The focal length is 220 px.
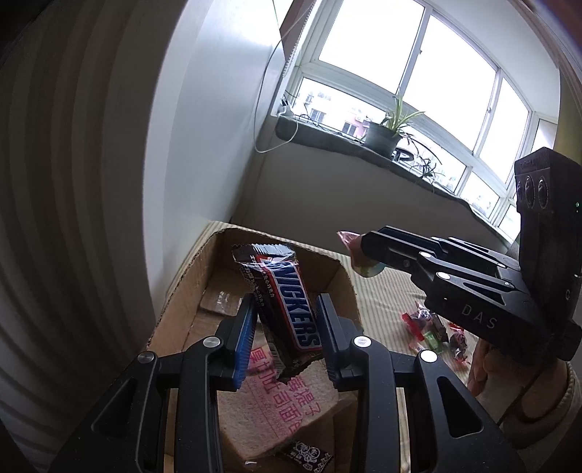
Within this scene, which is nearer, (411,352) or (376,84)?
(411,352)

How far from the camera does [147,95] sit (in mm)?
85

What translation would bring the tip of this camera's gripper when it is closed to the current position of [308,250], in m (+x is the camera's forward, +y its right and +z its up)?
(0.150, 0.027, 0.024)

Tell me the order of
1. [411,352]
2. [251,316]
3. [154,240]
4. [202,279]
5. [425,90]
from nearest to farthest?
[251,316] < [154,240] < [202,279] < [411,352] < [425,90]

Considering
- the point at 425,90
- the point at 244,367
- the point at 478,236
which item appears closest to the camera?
the point at 244,367

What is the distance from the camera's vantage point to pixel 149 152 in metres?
0.11

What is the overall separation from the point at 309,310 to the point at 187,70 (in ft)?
0.58

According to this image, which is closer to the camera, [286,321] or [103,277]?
[286,321]

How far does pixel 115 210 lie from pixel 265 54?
372 millimetres

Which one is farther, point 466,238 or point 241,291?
point 466,238

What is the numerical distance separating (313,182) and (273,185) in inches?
5.58

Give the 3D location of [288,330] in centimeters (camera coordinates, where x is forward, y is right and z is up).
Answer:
(10.1, 0.1, -4.2)

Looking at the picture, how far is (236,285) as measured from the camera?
0.27m

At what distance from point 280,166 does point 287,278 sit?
0.69m

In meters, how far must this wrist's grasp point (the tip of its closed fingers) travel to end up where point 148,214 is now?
0.11

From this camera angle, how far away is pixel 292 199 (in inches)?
31.49

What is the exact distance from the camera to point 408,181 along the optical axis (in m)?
0.74

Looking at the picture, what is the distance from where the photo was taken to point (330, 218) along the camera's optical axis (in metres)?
0.83

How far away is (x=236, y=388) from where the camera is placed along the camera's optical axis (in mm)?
65

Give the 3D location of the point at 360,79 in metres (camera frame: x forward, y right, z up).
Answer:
(1.137, 0.484, 1.077)

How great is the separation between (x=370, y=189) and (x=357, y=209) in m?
0.09

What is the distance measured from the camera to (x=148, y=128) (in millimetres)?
97

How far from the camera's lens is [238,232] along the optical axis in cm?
26.9

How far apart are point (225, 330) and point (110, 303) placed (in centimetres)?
20.2

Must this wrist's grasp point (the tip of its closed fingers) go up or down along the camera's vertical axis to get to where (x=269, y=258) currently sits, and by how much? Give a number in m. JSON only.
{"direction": "up", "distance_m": 0.026}

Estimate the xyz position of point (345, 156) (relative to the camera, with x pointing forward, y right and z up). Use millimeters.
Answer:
(715, 201, 294)

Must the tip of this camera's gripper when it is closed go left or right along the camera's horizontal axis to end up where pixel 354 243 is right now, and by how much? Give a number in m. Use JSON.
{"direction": "right", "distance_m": 0.051}
